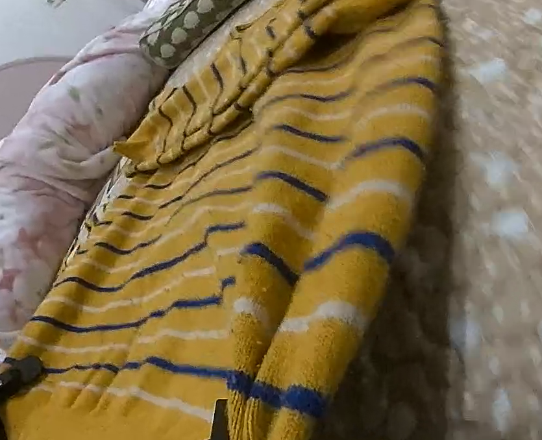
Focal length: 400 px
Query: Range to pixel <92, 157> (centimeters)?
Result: Maybe 76.3 cm.
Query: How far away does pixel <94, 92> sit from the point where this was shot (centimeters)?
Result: Close to 77.7 cm.
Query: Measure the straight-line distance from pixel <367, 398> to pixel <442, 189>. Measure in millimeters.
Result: They're about 87 mm apart.
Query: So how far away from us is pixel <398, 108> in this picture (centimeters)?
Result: 15.1 cm, roughly.
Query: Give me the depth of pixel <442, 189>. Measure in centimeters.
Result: Somewhere near 15.1 cm.
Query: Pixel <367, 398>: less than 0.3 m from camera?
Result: yes
